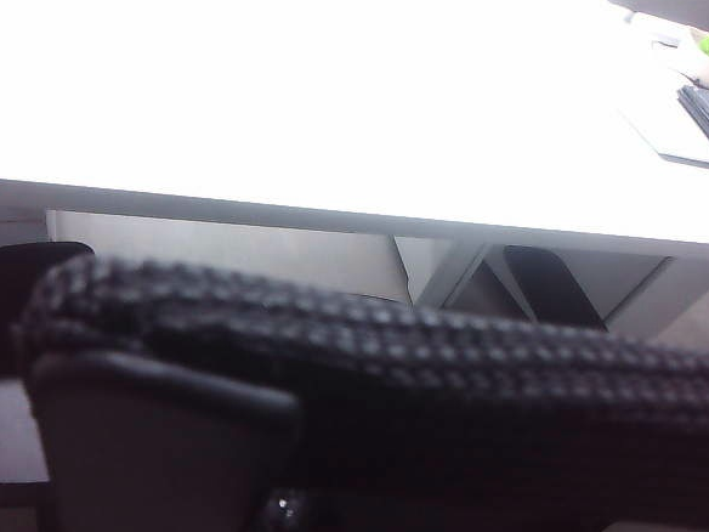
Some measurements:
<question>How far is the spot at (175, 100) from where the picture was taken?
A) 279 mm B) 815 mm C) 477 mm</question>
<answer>C</answer>
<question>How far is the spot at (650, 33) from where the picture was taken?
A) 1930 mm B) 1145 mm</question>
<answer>B</answer>
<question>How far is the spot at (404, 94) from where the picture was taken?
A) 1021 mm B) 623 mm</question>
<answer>B</answer>
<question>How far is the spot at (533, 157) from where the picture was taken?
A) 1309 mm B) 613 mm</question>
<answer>B</answer>
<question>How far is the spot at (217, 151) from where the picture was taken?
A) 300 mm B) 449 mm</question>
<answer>B</answer>
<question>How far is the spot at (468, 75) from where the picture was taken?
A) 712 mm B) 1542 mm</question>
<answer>A</answer>
